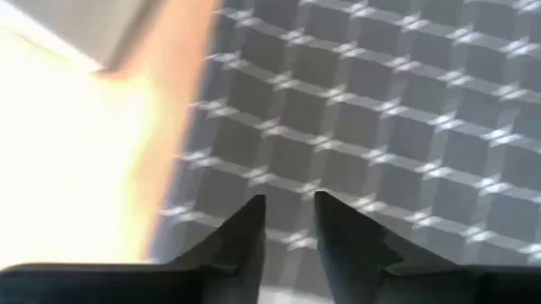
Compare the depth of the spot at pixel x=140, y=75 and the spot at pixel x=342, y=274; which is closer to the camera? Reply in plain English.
Should be the spot at pixel x=342, y=274.

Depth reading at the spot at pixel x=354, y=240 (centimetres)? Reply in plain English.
The depth is 7.3 centimetres.

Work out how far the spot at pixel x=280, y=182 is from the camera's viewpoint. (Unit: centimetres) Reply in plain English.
18.7 centimetres or so.

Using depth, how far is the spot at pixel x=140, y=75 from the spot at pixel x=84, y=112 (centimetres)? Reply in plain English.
~4.6 centimetres

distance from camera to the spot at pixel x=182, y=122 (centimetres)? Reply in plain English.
Looks like 19.3 centimetres.

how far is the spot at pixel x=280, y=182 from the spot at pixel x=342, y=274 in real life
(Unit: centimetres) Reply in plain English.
I'd say 10.8 centimetres.

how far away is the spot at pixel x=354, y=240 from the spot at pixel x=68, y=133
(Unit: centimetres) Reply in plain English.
20.5 centimetres or so.

